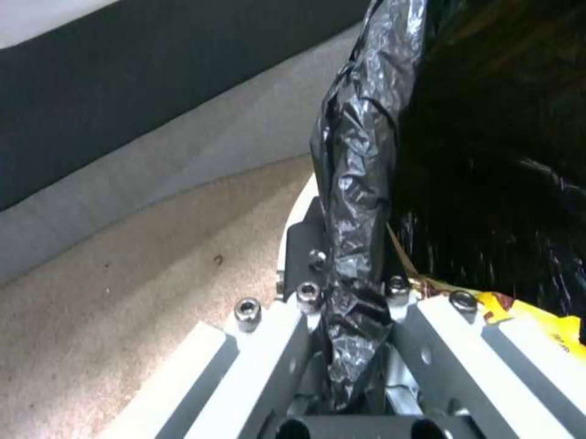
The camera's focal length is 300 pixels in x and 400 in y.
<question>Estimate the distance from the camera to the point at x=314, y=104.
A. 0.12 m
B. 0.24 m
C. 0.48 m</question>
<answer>C.</answer>
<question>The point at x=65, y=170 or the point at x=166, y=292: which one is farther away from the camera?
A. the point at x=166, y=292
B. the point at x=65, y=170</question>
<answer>A.</answer>
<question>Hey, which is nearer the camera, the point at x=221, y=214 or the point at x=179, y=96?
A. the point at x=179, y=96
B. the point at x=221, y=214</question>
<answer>A.</answer>
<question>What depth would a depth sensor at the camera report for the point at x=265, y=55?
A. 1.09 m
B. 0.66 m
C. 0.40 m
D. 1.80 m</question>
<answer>C.</answer>
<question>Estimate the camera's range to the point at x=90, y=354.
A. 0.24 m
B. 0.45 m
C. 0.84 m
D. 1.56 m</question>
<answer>B.</answer>
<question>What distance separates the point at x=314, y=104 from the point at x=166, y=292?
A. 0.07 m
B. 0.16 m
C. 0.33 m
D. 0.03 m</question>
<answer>C.</answer>
